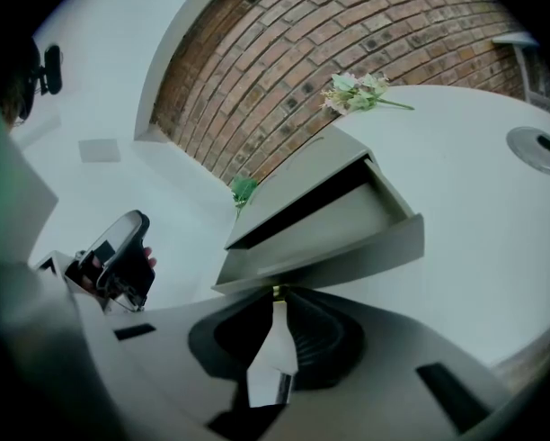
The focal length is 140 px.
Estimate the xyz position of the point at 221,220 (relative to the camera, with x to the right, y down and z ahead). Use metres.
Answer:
(-0.253, 0.002, 0.618)

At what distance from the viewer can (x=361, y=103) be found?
0.788ft

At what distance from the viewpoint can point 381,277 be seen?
0.077m

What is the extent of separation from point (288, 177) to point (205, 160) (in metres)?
0.633

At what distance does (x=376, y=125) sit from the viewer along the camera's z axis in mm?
185

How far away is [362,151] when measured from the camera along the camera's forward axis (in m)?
0.102

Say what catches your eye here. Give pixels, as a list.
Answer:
- small brass knob (277,289)

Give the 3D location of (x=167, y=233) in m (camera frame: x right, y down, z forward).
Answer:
(-0.514, 0.063, 0.553)

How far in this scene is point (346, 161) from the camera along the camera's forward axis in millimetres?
109

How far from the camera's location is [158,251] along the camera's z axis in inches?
19.50

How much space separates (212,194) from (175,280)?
0.436 meters

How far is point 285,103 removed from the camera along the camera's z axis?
0.397 metres

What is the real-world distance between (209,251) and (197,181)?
362 millimetres

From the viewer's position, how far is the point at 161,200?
568 millimetres

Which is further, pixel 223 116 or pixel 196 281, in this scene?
pixel 196 281

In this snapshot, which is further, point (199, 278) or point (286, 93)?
point (199, 278)

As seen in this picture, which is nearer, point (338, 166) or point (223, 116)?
point (338, 166)

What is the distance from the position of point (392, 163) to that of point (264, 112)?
1.630 ft
